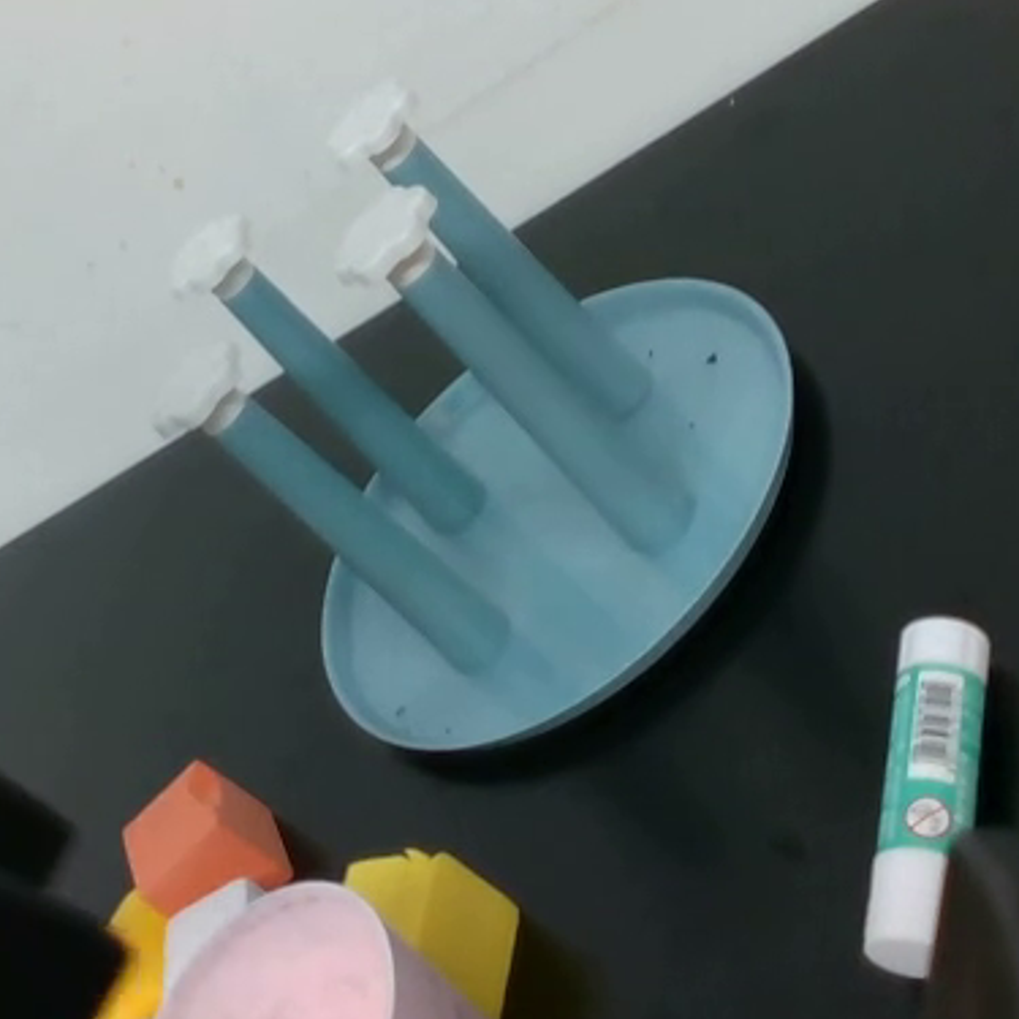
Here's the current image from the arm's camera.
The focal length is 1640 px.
(1) Give the depth of the glue stick at column 941, row 650 relative to the camera. [cm] Leave out the unit.
Solution: 35.9
(2) How long would the glue stick at column 941, row 650 be if I held it up to a ruler in cm? Leave out the unit.
Solution: 8.0
